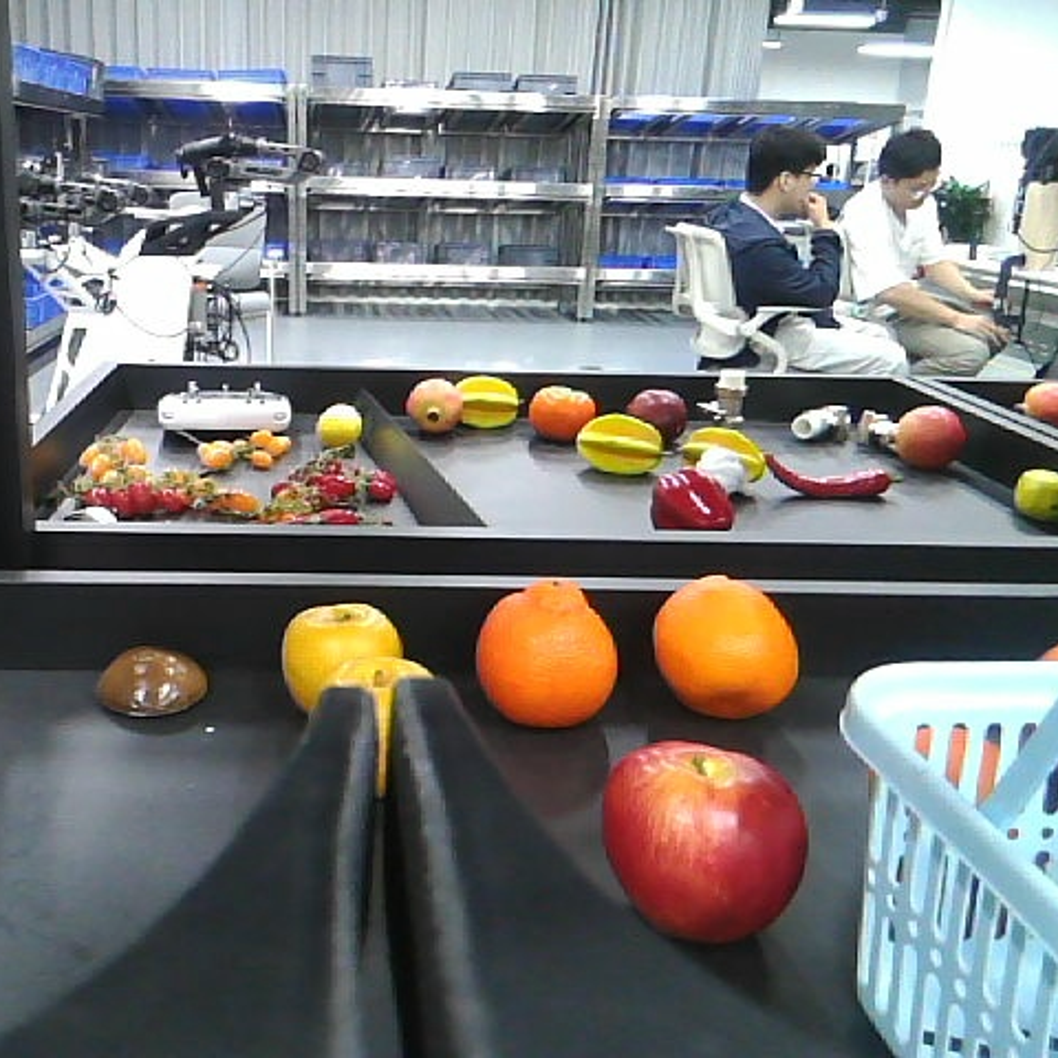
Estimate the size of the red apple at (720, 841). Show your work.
Actual size ≈ 9.6 cm
Edges: (605, 841), (807, 841)
Size in pixels = 807 - 605 = 202 px
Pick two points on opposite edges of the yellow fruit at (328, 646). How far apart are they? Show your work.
Actual size ≈ 7.7 cm
Edges: (283, 673), (382, 614)
Size in pixels = sqrt((382 - 283)^2 + (673 - 614)^2) = 115 px
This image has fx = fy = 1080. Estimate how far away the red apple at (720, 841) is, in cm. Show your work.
Depth = focal length * actual size / size in pixels = 1080 * 9.6 / 202 = 51.3 cm
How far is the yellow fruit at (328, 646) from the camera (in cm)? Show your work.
Depth = focal length * actual size / size in pixels = 1080 * 7.7 / 115 = 72.3 cm
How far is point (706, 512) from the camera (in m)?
1.074
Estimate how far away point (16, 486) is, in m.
0.852
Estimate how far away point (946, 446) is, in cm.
137.6
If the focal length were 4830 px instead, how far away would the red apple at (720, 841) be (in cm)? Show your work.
Depth = focal length * actual size / size in pixels = 4830 * 9.6 / 202 = 229.5 cm
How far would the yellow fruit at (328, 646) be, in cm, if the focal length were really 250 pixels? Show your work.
Depth = focal length * actual size / size in pixels = 250 * 7.7 / 115 = 16.7 cm
